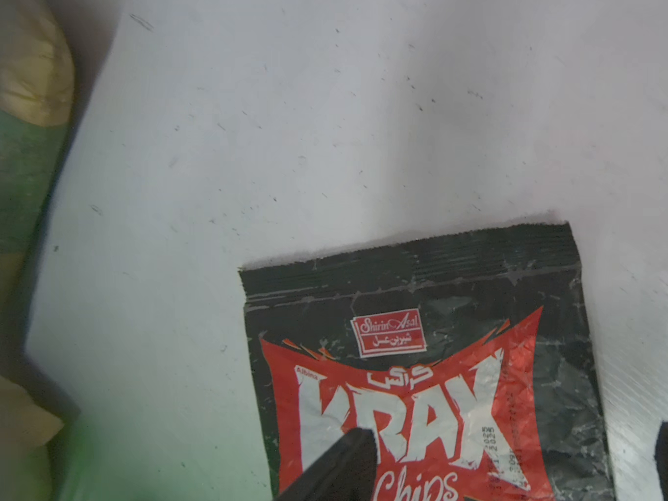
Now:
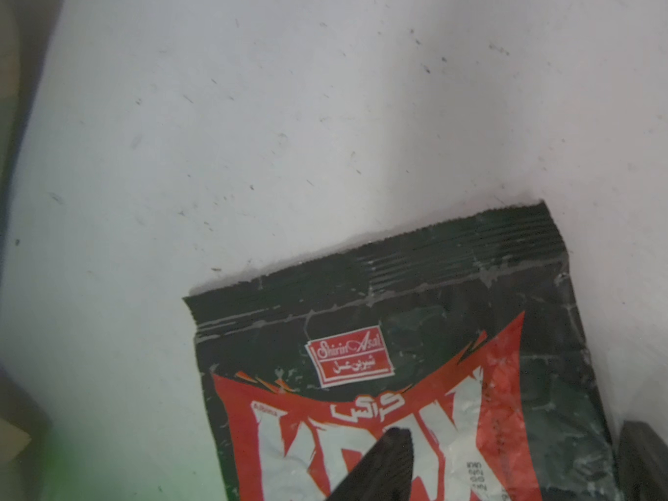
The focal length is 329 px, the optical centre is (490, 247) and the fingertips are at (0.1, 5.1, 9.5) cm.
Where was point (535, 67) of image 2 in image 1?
[502, 109]
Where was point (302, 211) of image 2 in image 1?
[318, 218]
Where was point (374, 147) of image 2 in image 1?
[378, 167]
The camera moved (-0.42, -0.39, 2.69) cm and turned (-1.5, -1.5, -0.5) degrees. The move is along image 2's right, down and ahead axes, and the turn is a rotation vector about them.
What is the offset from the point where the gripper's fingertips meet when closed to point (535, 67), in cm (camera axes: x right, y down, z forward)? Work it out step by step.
Match in image 1: (502, 109)
Lens distortion: small
Without the rotation = (502, 109) rotated by (1.5, 1.5, 0.5) degrees = (512, 99)
Disparity in y = 99 - 67 = 32 px
Pixels from centre = 99 - 247 = -148 px
Depth = (focal length × move down - pixels from centre × move ahead) / disparity = (329 × (-0.39) - (-148) × 2.69) / 32 = (-128.31 - (-398.12)) / 32 = 269.81 / 32 = 8.4 cm
Right of the camera ≈ 1.1 cm
Down from the camera ≈ -4.3 cm
From the fingertips = (right, down, depth) - fingertips = (1.1, -4.3, 8.4) - (0.1, 5.1, 9.5) = (1.0, -9.4, -1.1) cm
Is that point where the fingertips would close? no
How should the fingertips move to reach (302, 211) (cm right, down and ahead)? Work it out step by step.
Match in image 1: (318, 218)
Lens distortion: small
Without the rotation = (318, 218) rotated by (1.5, 1.5, 0.5) degrees = (329, 208)
Disparity in x = 329 - 302 = 27 px
Pixels from centre = 329 - 490 = -161 px
Depth = (focal length × move right - pixels from centre × move ahead) / disparity = (329 × (-0.42) - (-161) × 2.69) / 27 = (-138.18 - (-433.09)) / 27 = 294.91 / 27 = 10.9 cm
Right of the camera = (x - centre x) × depth / focal length = (302 - 490) × 10.9 / 329 = -6.2 cm
Down from the camera = (y - centre y) × depth / focal length = (211 - 247) × 10.9 / 329 = -1.2 cm
From the fingertips = (right, down, depth) - fingertips = (-6.2, -1.2, 10.9) - (0.1, 5.1, 9.5) = (-6.3, -6.3, 1.4) cm
Is that point where the fingertips would close? no
